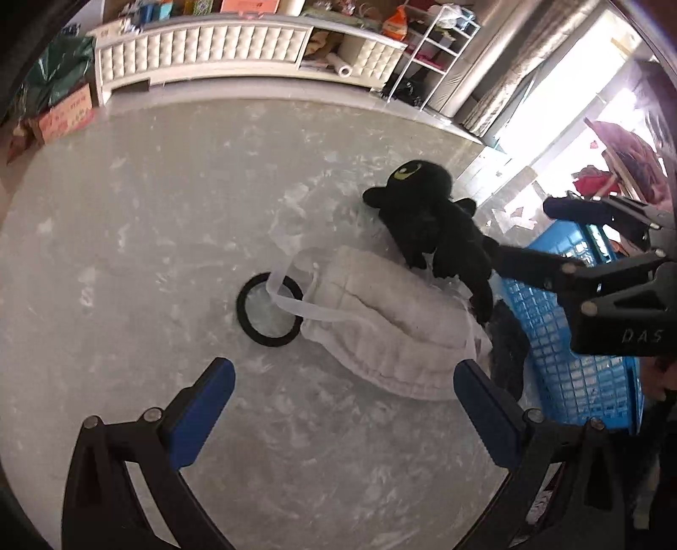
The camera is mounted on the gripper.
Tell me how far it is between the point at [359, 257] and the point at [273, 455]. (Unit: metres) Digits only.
0.147
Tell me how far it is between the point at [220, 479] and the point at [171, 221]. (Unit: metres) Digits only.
0.179
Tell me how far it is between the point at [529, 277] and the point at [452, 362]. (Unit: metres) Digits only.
0.088
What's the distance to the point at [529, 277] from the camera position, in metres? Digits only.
0.104
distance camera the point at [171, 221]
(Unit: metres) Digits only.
0.161
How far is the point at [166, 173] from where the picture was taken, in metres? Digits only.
0.174
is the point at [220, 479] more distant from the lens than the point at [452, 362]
No
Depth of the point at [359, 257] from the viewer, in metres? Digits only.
0.189
